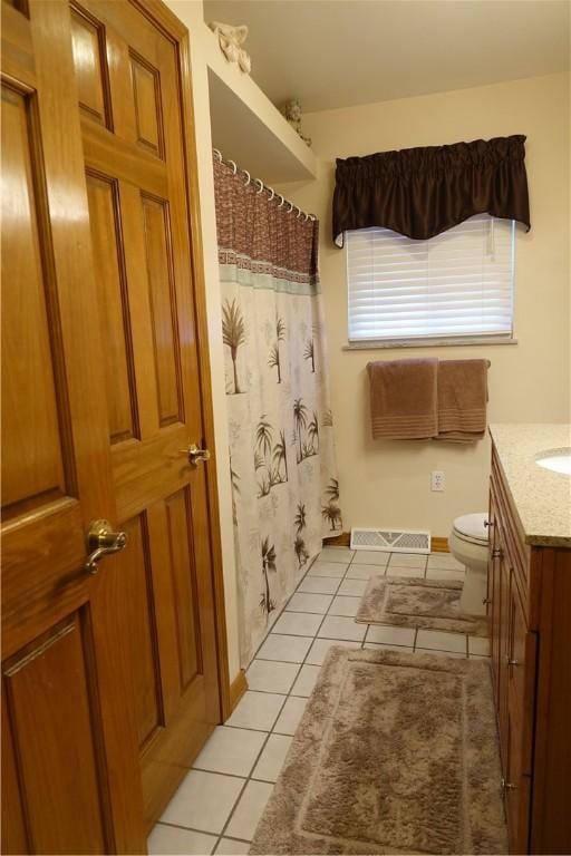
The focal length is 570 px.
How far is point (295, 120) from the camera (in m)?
2.908
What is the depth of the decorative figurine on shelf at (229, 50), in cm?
189.0
